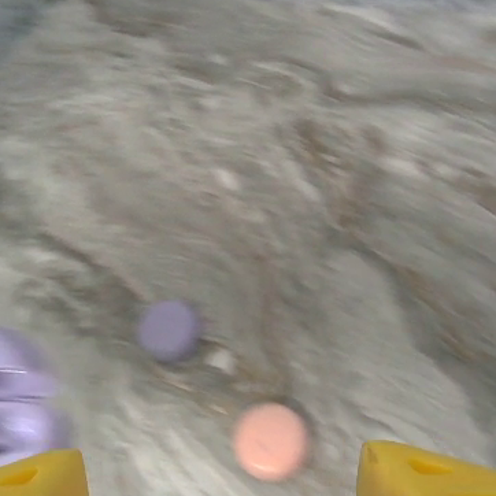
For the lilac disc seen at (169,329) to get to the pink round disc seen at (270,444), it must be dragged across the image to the right.
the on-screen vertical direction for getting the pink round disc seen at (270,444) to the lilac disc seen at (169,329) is up
